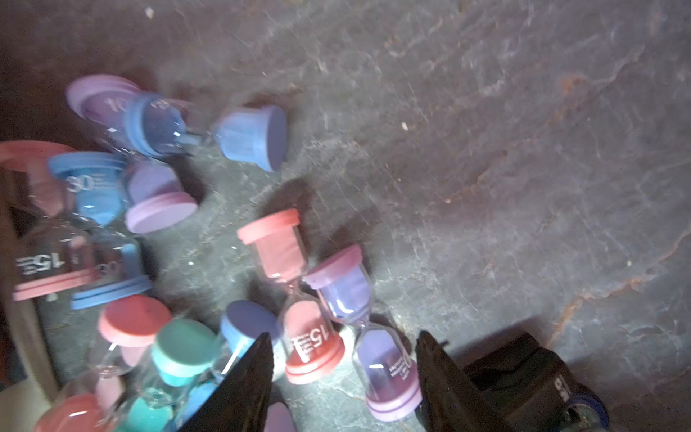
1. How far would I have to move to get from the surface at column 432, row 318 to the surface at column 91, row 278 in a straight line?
around 26.4 centimeters
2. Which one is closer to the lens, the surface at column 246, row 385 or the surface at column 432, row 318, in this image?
the surface at column 246, row 385
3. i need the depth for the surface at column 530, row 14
around 18.8 centimeters
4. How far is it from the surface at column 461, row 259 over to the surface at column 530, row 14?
around 18.6 centimeters
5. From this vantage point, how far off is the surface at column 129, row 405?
around 18.5 centimeters
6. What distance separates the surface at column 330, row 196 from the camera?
around 19.6 centimeters
